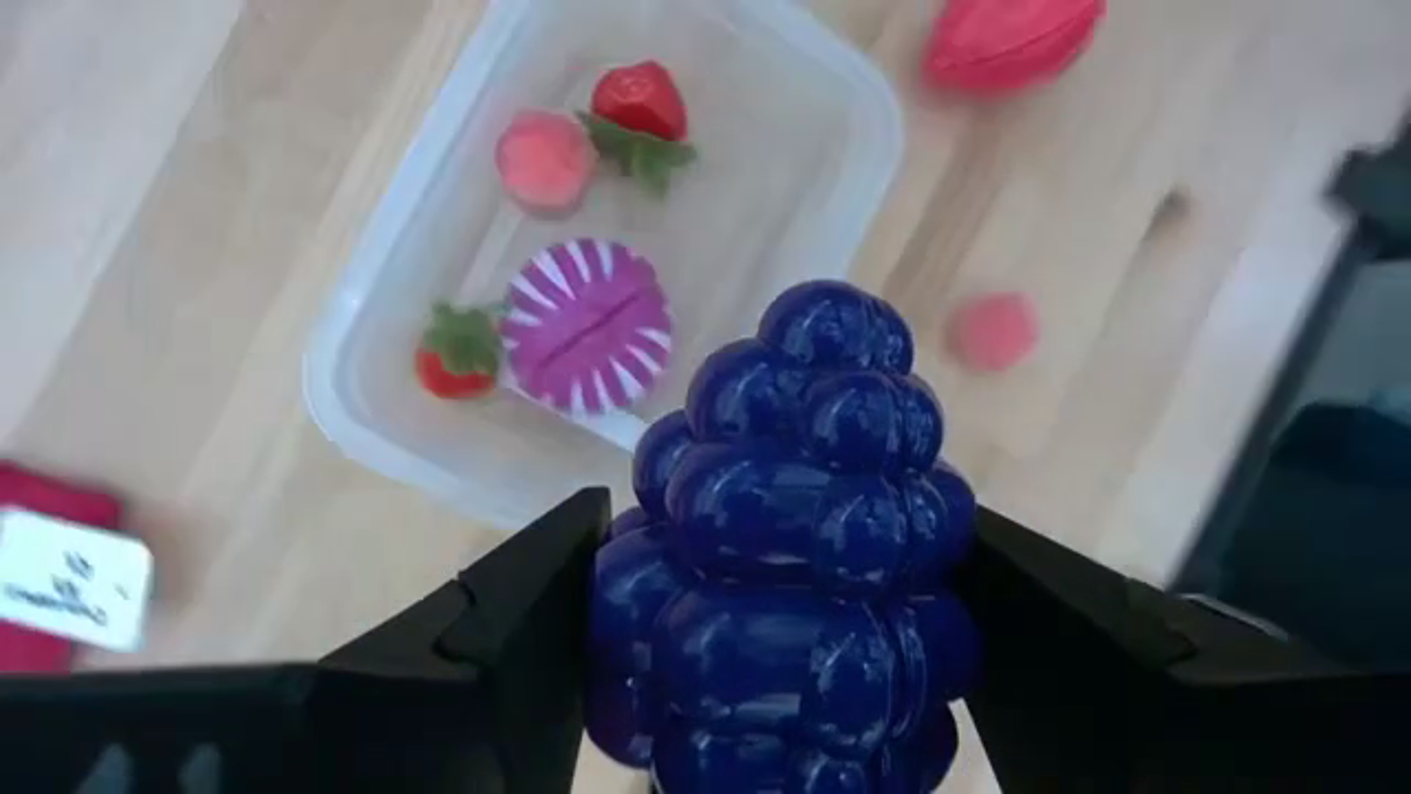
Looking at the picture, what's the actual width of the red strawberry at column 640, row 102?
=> 0.027 metres
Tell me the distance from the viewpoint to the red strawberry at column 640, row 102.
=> 0.226 metres
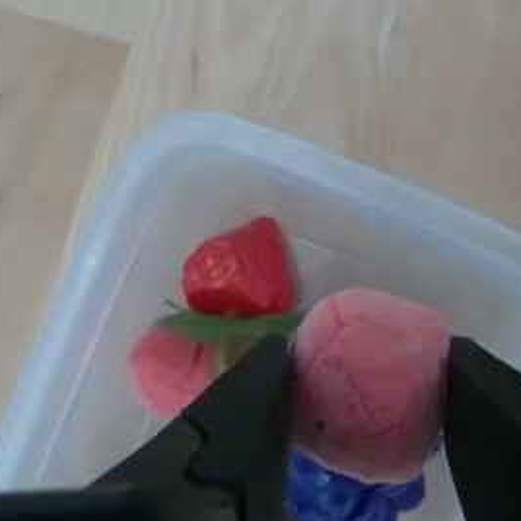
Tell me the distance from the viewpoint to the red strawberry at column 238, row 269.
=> 0.175 metres
